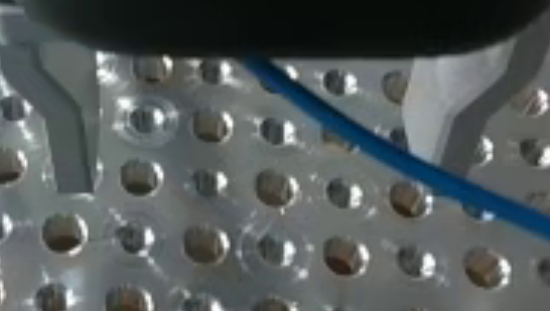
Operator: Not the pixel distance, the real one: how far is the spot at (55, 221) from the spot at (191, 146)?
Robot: 33 mm
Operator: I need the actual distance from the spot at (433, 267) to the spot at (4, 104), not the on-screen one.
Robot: 96 mm
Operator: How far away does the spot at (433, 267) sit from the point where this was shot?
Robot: 189 mm
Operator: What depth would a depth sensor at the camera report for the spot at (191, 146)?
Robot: 195 mm
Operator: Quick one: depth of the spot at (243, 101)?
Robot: 203 mm
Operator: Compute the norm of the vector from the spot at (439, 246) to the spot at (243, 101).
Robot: 52 mm
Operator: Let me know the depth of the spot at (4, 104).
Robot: 194 mm
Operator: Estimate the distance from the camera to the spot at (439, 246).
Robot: 192 mm
